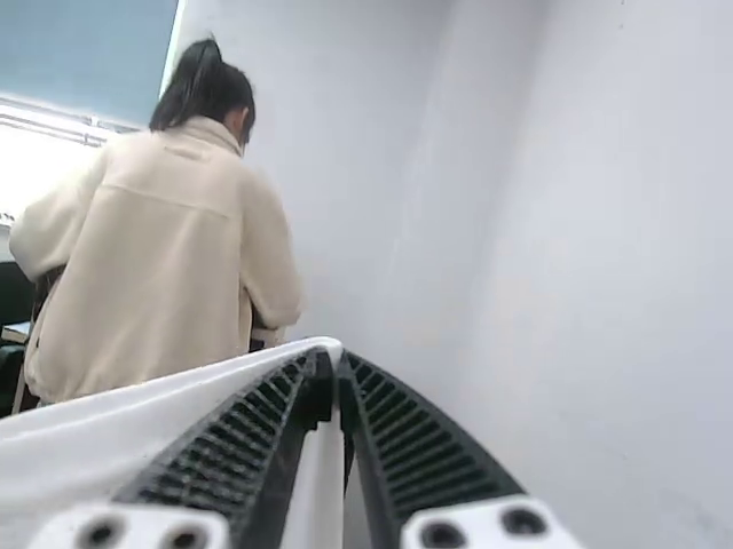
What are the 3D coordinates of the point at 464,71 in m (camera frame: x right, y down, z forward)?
(0.336, -0.644, 1.701)

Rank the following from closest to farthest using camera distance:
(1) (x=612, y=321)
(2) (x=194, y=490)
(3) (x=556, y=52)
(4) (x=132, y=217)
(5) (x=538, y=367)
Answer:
1. (2) (x=194, y=490)
2. (4) (x=132, y=217)
3. (1) (x=612, y=321)
4. (5) (x=538, y=367)
5. (3) (x=556, y=52)

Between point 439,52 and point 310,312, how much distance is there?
100.9 centimetres

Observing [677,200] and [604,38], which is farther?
[604,38]

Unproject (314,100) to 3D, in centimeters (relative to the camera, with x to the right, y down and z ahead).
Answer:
(-16.5, -59.4, 183.1)

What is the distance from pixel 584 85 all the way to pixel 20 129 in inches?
83.33

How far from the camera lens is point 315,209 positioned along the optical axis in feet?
5.970

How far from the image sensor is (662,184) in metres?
1.012

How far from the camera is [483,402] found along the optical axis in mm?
1386

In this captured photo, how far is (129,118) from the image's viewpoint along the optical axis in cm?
212.2

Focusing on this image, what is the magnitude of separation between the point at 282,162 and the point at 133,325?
1.028 m

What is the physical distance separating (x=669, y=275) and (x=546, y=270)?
1.167 feet

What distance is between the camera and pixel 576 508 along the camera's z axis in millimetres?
1021

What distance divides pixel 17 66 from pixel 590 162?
2190mm

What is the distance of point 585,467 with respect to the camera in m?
1.023

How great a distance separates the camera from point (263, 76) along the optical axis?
1.845m

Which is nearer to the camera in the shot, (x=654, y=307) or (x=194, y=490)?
(x=194, y=490)

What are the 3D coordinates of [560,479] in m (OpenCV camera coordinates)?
(0.410, 0.435, 1.076)

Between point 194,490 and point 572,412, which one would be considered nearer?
point 194,490

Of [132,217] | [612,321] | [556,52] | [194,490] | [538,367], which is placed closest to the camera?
[194,490]

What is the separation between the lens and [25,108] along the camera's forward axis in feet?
6.952

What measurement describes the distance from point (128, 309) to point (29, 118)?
5.458ft

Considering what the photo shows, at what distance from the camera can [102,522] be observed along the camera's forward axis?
7.2 centimetres
